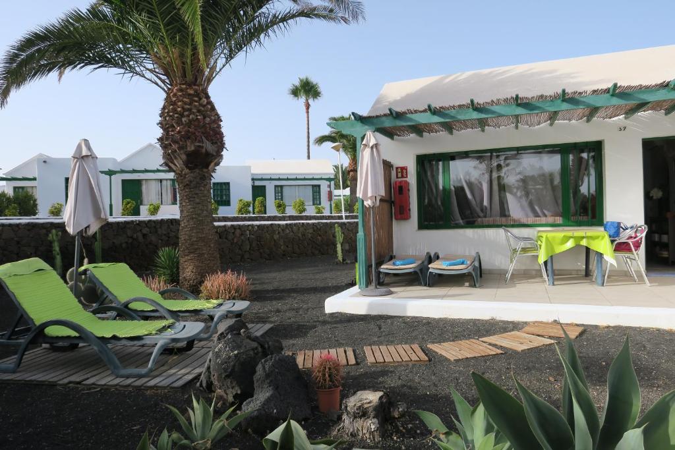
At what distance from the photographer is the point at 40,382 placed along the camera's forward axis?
3.96 metres

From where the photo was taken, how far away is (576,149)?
8125mm

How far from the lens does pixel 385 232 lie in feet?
27.4

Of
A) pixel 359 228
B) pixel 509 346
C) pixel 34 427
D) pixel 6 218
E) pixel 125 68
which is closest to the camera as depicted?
pixel 34 427

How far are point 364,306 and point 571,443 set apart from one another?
514 cm

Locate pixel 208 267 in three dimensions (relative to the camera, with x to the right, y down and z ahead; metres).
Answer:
(-2.33, 0.77, 8.47)

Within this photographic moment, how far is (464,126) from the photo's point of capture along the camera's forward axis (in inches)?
325

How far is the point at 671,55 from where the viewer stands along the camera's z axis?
25.8 ft

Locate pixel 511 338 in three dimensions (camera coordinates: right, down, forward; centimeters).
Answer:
(180, 117, 483)

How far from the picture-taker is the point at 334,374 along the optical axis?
3367mm

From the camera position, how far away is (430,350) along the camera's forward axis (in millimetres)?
4594

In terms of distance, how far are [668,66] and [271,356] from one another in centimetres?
775

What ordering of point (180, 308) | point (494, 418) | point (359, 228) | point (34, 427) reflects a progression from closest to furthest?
1. point (494, 418)
2. point (34, 427)
3. point (180, 308)
4. point (359, 228)

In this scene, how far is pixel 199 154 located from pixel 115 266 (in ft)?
9.49

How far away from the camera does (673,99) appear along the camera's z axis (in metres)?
6.33

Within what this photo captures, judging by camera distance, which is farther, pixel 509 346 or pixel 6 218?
pixel 6 218

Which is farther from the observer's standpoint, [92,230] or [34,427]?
[92,230]

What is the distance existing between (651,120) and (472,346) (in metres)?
5.58

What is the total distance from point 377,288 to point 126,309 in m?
3.38

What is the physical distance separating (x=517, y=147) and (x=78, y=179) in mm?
6961

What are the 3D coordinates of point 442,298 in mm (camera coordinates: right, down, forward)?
(1412, 992, 6301)

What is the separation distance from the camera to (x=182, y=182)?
8352mm

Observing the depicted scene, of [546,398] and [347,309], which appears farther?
[347,309]
